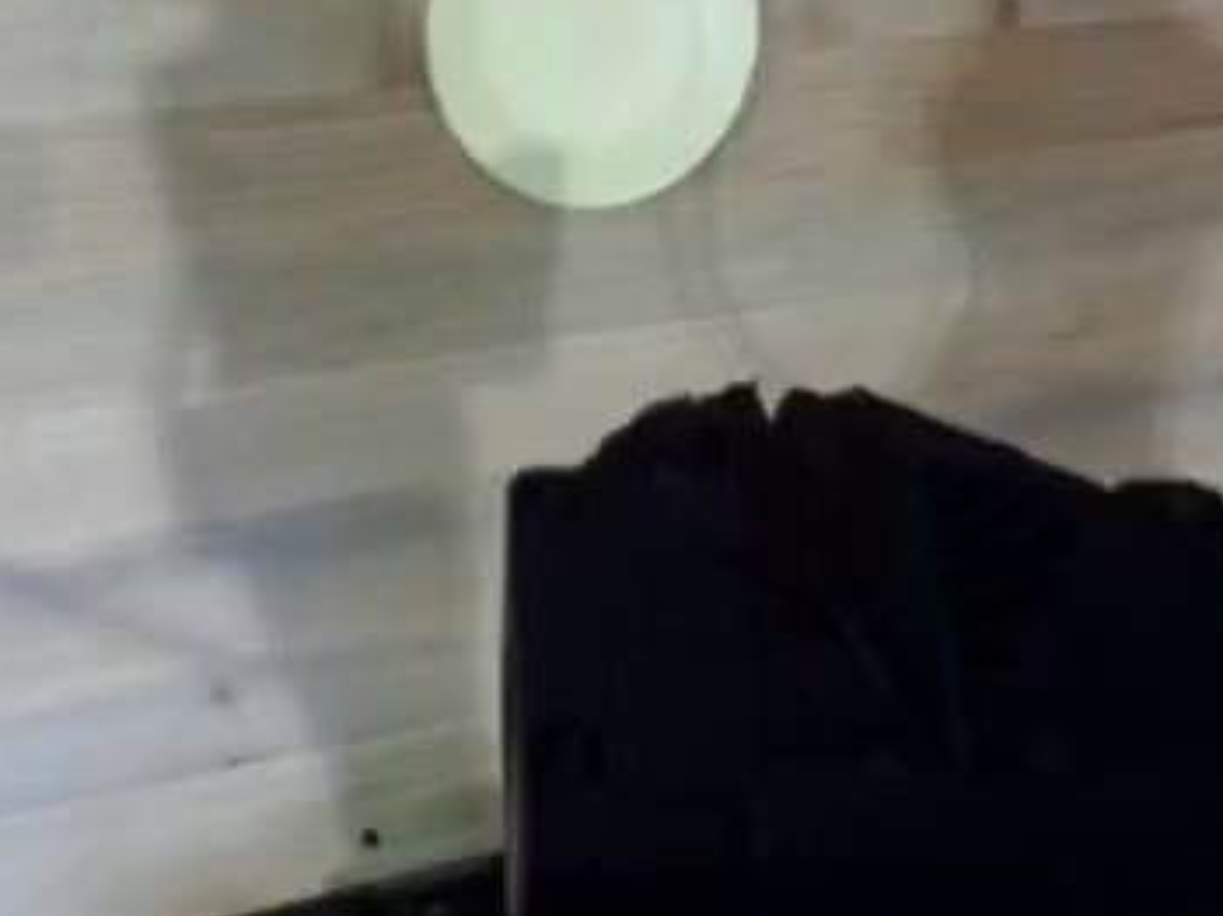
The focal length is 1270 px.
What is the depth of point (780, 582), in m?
0.151
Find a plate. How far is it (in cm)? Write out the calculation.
Location: (592, 26)
Edges: (424, 27), (760, 27)
Apparent span = 760 - 424 = 336 px
Actual span ~ 11.6 cm
Distance from the camera = focal length * actual span / apparent span = 1270 * 11.6 / 336 = 43.8 cm
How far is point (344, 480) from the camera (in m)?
0.438
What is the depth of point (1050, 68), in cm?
47.2
